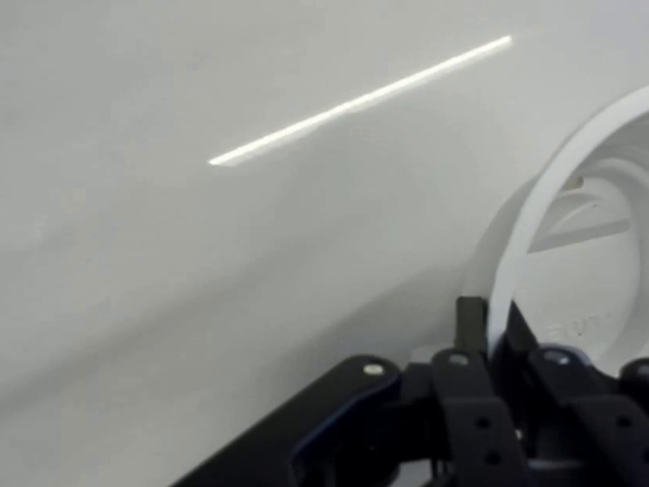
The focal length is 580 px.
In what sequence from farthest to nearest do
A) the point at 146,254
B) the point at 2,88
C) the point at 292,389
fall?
the point at 292,389 > the point at 146,254 > the point at 2,88

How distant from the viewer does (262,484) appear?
0.09m

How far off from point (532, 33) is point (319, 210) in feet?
0.41

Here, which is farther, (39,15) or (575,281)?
(575,281)

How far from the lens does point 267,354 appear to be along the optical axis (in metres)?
0.22

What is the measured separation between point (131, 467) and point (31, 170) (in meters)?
0.11

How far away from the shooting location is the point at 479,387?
0.11 m

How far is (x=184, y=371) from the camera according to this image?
0.697 feet

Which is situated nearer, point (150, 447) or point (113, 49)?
point (113, 49)

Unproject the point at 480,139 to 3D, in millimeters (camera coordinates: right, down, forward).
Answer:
(68, -45, 248)

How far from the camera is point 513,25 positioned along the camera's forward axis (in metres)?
0.25

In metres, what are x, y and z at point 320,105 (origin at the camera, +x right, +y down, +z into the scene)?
(-0.001, -0.052, 0.219)

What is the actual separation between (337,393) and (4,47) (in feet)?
0.48

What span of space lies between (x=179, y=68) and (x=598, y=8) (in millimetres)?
193

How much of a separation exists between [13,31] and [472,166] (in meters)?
0.17

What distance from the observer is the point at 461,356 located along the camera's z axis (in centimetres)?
12.6

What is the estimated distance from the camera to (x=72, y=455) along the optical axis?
0.664ft

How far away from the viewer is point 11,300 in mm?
191

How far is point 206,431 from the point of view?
21.9 centimetres

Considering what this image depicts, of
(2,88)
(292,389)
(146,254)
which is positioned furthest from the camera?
(292,389)

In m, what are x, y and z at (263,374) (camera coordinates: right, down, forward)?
(-0.023, 0.051, 0.224)

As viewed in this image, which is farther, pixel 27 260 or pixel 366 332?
pixel 366 332

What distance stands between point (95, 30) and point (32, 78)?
0.078 ft
